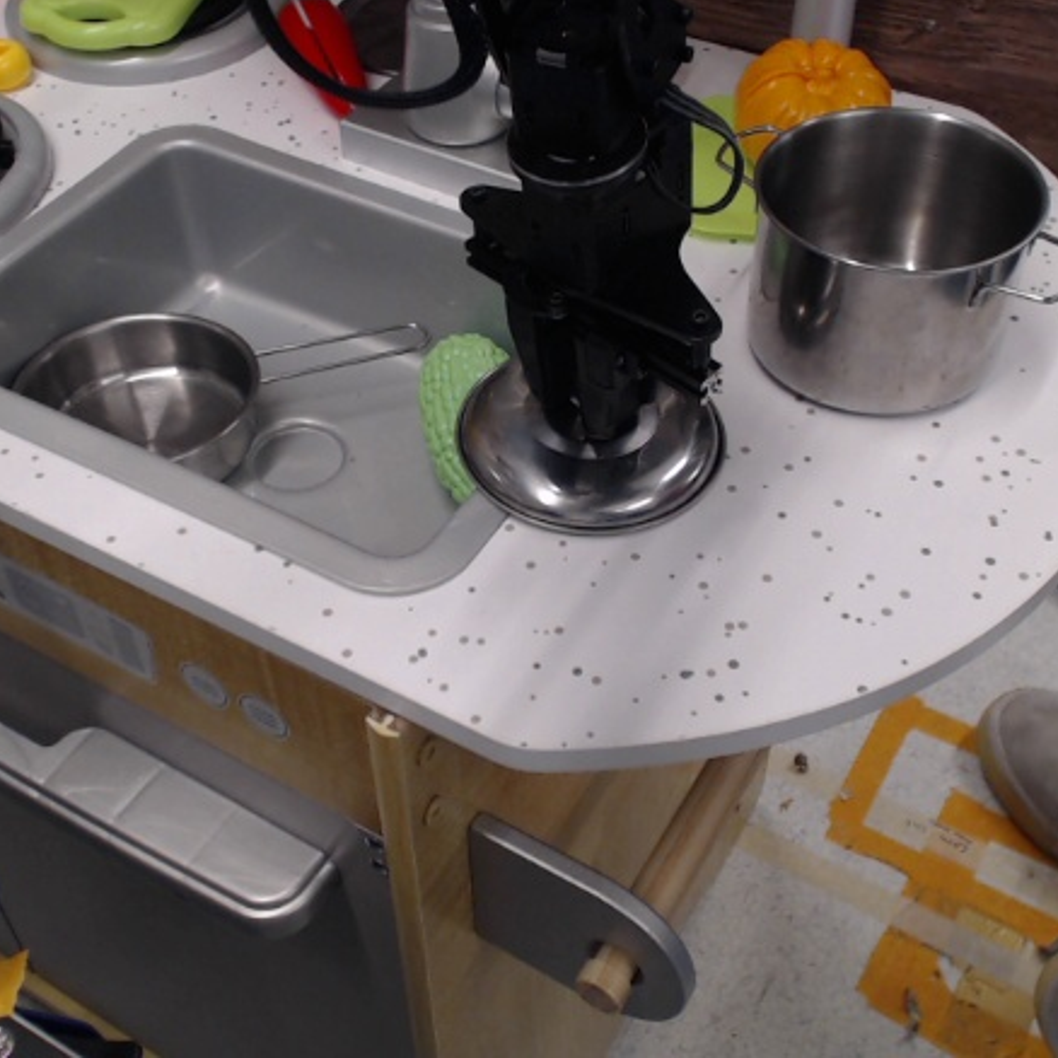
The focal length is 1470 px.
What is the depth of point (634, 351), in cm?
44.7
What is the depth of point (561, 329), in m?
0.483
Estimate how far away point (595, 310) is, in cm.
45.7
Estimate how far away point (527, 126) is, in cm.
40.3
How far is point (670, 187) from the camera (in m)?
0.435
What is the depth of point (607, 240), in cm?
42.5
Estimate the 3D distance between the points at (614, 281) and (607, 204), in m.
0.030
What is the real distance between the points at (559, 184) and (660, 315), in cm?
5.1
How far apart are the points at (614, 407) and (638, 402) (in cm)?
2.5
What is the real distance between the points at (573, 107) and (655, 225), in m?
0.061
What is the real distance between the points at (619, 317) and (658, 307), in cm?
1.8
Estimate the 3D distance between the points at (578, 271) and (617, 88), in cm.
6.1
